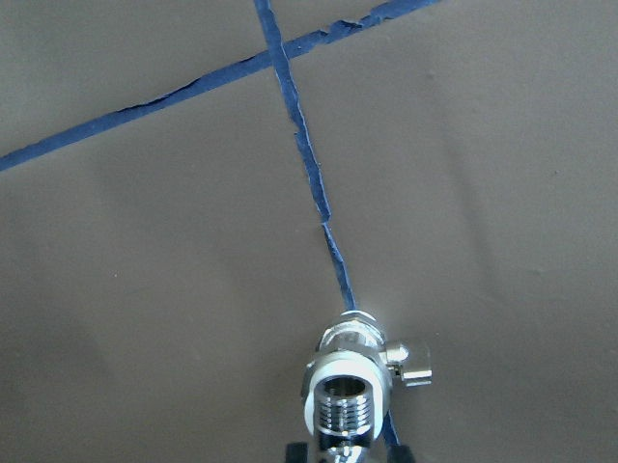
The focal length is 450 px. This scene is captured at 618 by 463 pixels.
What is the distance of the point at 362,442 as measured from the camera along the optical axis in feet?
0.604

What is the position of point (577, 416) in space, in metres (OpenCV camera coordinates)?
(0.157, 0.110, 0.261)

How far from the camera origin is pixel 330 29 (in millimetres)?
261

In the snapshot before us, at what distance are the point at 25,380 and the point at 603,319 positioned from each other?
400mm

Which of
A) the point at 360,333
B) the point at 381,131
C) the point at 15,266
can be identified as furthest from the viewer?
the point at 15,266

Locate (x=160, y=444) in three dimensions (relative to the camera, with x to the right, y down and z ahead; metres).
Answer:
(-0.108, 0.156, 0.324)

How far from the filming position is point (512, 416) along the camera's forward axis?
0.884 ft

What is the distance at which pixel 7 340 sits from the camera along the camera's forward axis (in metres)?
0.340

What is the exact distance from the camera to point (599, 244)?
0.247 m

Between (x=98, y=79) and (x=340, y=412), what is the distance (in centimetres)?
25.8

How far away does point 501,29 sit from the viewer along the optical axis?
0.796 ft

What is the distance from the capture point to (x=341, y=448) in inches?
7.08

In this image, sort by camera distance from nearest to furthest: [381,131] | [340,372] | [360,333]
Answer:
[340,372], [360,333], [381,131]

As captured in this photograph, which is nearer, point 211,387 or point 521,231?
point 521,231

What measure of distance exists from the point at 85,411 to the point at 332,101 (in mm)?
288

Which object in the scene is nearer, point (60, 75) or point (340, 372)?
point (340, 372)

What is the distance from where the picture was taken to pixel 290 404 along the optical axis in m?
0.299

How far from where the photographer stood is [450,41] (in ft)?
0.816

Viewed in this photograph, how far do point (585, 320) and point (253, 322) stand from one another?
199 millimetres

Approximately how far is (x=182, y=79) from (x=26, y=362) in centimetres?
24.5

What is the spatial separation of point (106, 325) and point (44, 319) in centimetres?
5.2

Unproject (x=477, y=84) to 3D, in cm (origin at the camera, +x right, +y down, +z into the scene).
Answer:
(9.3, -8.1, 24.9)
